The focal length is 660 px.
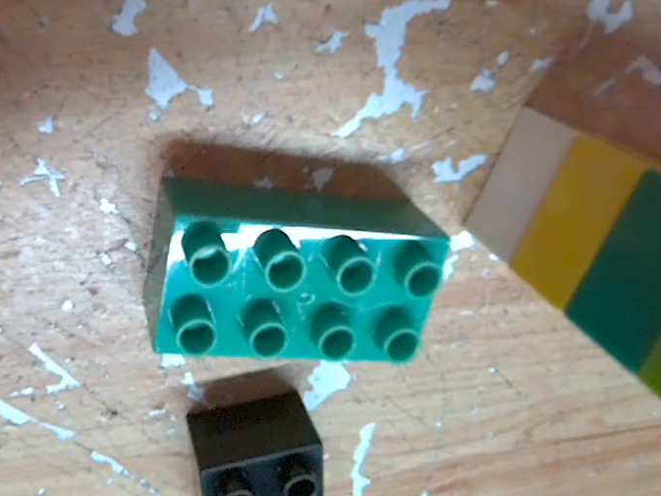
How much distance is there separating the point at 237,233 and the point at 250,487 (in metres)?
0.066

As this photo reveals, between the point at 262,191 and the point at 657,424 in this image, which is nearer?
the point at 262,191

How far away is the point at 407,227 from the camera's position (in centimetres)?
15.5

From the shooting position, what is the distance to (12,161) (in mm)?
129

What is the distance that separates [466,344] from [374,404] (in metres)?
0.030

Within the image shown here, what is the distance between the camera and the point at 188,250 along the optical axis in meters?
0.131

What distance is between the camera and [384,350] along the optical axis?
0.521 feet

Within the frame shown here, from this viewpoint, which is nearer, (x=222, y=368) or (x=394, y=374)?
(x=222, y=368)

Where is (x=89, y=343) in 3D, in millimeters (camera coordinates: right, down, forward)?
(-59, 22, 155)

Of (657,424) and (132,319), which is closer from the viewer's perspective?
(132,319)

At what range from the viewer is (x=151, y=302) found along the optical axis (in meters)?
0.145

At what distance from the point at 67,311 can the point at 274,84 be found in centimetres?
6.9

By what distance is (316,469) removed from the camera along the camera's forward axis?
0.174 meters

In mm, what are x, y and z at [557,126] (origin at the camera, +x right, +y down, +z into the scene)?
(50, -27, 167)

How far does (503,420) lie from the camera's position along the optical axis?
0.219 m

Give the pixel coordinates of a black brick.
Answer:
(257, 492)

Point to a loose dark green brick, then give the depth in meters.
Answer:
[296,293], 0.147 meters

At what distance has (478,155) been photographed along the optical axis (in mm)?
174
